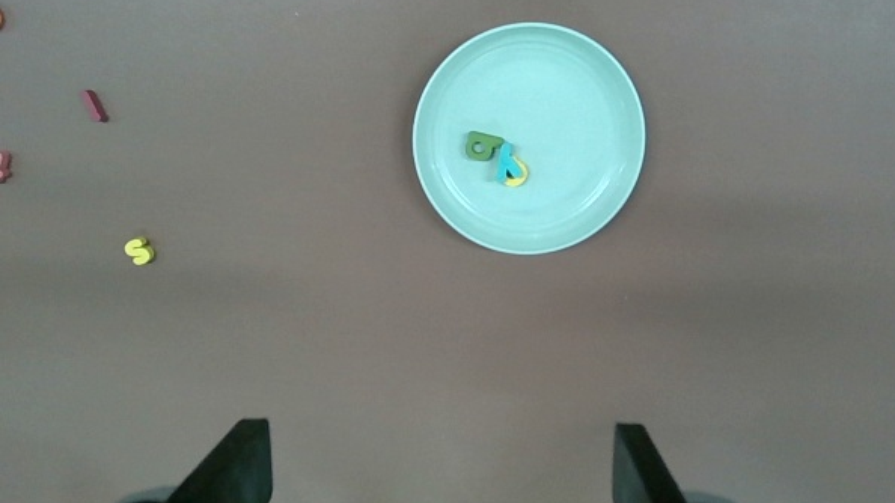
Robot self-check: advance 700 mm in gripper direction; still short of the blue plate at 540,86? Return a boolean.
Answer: false
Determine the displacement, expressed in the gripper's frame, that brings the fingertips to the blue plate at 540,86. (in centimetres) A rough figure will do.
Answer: right by 6 cm, then up by 14 cm, then forward by 36 cm
